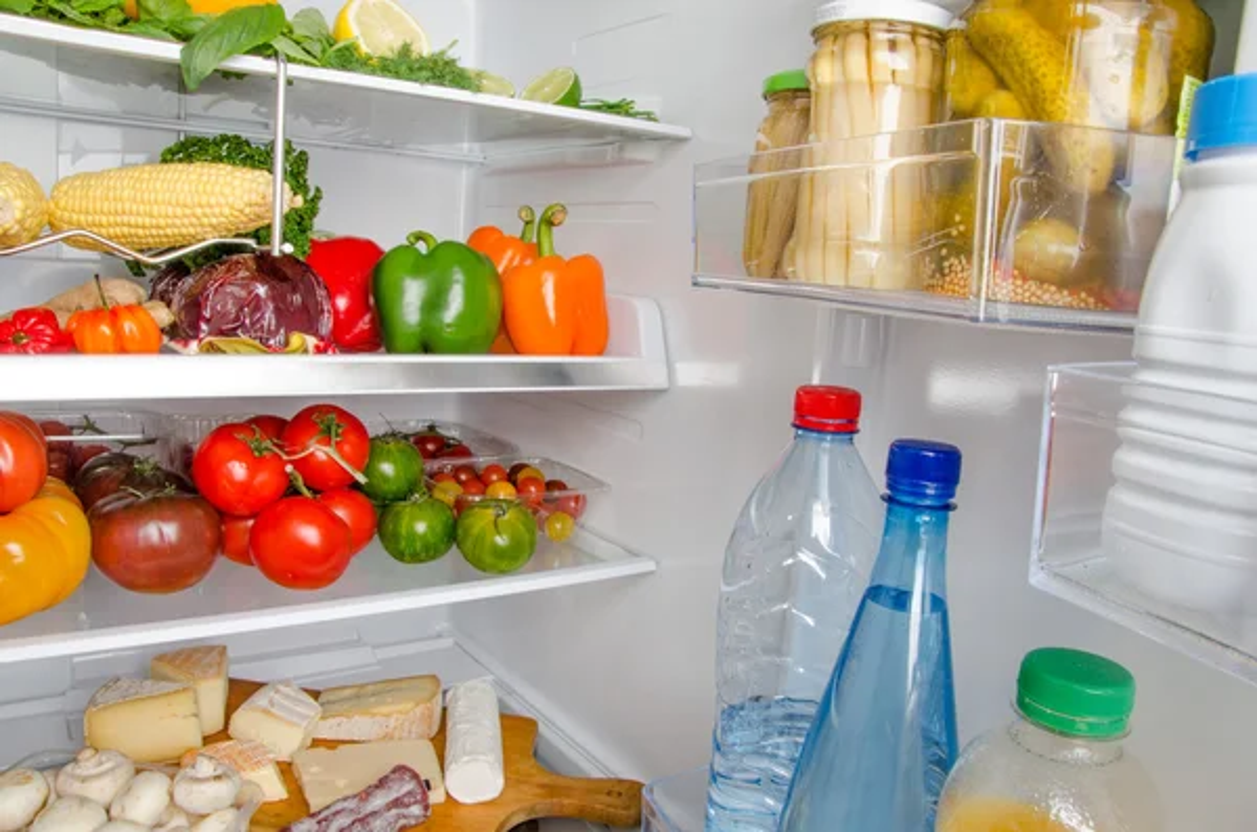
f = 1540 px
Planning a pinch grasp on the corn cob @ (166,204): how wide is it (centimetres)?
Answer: 5 cm.
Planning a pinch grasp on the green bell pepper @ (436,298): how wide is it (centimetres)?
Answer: 9 cm.
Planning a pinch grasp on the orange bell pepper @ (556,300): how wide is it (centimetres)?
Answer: 7 cm.
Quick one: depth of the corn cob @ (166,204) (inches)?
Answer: 38 in.
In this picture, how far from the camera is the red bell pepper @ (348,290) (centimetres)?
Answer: 109 cm.
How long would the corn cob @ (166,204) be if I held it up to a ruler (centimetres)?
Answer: 15 cm.
